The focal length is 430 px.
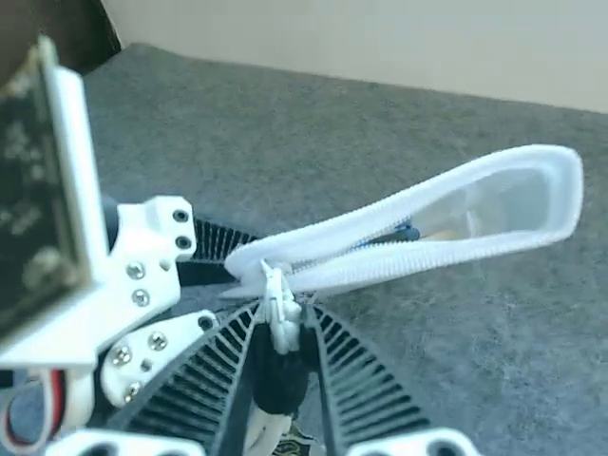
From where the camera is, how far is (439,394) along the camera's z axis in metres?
0.26

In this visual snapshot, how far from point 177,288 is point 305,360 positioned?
57 mm

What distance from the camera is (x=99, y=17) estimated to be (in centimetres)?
77.9

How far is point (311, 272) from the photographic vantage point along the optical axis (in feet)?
0.51

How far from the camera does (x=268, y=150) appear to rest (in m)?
0.47

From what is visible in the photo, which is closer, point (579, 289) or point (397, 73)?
point (579, 289)

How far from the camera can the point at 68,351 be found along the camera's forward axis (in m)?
0.11

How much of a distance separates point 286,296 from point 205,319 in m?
0.04

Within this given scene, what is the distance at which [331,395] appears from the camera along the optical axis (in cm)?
8.9

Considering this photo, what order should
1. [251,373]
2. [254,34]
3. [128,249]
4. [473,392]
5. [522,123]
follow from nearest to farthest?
[251,373] → [128,249] → [473,392] → [522,123] → [254,34]

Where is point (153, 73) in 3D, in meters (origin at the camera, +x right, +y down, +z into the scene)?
(-0.248, -0.235, 0.653)

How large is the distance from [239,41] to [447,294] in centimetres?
51.7

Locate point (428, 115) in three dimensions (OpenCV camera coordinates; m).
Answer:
(0.124, -0.125, 0.474)

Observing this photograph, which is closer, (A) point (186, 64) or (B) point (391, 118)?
(B) point (391, 118)

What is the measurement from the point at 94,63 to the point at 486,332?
0.79 m

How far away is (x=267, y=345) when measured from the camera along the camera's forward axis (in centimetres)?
12.2

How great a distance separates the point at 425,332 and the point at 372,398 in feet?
0.71

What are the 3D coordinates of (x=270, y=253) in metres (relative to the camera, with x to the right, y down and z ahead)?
(-0.017, 0.009, 0.159)

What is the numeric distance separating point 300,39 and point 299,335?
0.55 m

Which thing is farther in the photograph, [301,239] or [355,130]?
[355,130]

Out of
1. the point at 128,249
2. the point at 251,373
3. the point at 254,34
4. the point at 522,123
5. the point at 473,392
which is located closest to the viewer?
the point at 251,373

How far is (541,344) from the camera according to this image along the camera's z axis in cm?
27.8

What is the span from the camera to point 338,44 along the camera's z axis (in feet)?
1.85
